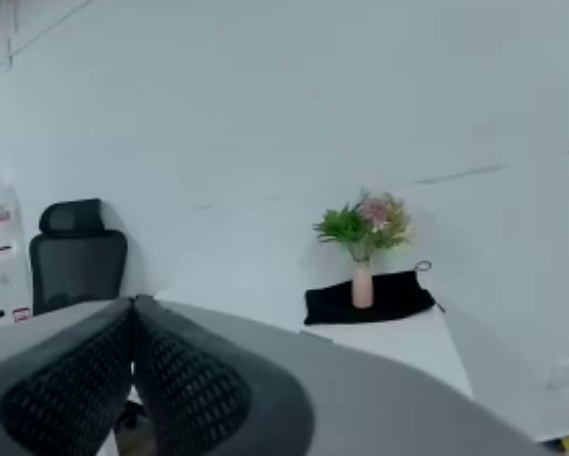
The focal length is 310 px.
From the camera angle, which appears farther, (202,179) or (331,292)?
(202,179)

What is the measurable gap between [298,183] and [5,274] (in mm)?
1643

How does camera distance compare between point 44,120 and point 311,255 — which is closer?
point 311,255

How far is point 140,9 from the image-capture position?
100.1 cm

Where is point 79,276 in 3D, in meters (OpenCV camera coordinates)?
(-0.836, 0.253, 1.153)

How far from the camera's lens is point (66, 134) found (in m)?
1.207

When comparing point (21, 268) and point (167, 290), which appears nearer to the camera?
point (167, 290)

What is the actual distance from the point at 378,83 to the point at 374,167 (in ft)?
0.814

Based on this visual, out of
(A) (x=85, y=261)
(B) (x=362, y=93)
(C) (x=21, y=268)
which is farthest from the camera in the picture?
(C) (x=21, y=268)

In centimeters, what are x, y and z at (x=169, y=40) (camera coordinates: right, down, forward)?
(-39.8, -72.7, 101.1)

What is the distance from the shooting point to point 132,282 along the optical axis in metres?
1.266

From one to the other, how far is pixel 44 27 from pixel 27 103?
0.474 m

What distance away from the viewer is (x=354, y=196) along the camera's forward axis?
1.017 meters

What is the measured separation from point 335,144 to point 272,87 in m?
0.276

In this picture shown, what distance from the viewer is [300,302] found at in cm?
101.9

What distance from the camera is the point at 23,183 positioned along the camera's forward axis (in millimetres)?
1346

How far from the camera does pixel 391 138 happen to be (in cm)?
96.1

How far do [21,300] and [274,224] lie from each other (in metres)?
1.553

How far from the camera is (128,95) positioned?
109.4cm

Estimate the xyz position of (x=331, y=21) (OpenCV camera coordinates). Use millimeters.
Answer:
(198, -625, 908)

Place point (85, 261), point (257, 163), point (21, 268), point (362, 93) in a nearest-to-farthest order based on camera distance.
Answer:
point (362, 93)
point (257, 163)
point (85, 261)
point (21, 268)

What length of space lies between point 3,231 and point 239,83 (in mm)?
1589

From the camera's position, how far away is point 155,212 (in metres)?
1.176
